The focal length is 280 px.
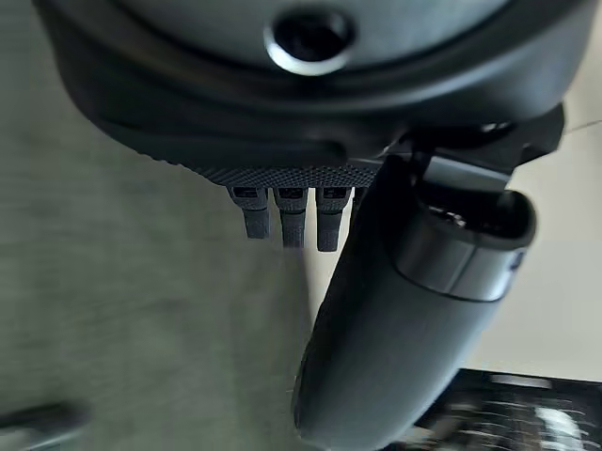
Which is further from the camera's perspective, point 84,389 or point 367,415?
point 84,389

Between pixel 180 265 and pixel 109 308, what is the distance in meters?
0.16

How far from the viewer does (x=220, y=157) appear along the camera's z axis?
6.2 centimetres

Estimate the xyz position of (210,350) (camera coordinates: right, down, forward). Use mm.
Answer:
(-254, 284, 696)

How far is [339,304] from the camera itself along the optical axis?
69 millimetres

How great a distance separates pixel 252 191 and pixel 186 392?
691 millimetres

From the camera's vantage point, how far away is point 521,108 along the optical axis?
0.05 m

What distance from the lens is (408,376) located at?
0.07m

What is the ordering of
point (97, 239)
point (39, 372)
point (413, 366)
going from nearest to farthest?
point (413, 366)
point (39, 372)
point (97, 239)

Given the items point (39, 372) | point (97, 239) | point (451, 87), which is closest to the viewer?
point (451, 87)

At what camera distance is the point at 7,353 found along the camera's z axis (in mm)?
455

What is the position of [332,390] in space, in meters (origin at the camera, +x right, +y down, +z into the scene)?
(0.005, 0.040, 0.072)

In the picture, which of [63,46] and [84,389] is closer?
[63,46]

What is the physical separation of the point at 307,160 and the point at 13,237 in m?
0.67

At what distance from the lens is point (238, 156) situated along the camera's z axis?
2.42 inches

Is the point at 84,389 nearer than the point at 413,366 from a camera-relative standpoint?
No

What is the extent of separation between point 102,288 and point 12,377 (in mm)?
186

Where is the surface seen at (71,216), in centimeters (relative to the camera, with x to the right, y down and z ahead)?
(-47.1, -3.6, 55.0)

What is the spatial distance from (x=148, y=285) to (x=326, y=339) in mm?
671

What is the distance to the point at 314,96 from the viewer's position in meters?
0.04

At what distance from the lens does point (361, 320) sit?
0.211 ft

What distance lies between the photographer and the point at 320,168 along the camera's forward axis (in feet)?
0.28

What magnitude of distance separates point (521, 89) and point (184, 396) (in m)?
0.78
